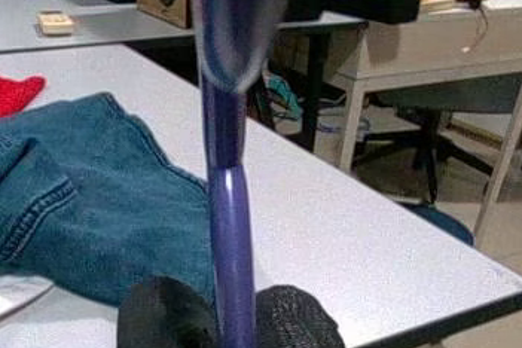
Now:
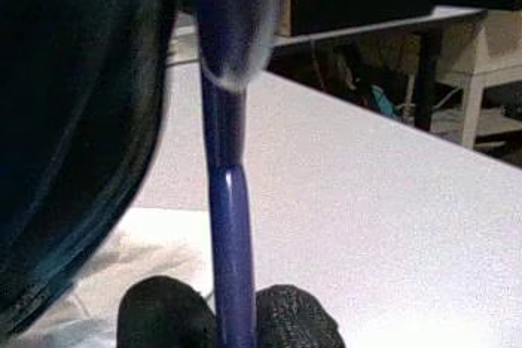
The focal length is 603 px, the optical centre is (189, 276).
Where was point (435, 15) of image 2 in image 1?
[322, 20]
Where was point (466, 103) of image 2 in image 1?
[348, 106]
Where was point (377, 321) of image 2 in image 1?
hidden
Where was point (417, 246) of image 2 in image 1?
hidden
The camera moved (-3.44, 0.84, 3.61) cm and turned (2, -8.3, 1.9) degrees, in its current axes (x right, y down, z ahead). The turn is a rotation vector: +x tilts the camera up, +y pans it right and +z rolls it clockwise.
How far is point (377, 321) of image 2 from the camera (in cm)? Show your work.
Match in image 1: hidden, so can't triangulate
Estimated depth ≈ 28.6 cm
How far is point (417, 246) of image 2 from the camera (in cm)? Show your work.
Match in image 1: hidden, so can't triangulate
Estimated depth ≈ 34.5 cm
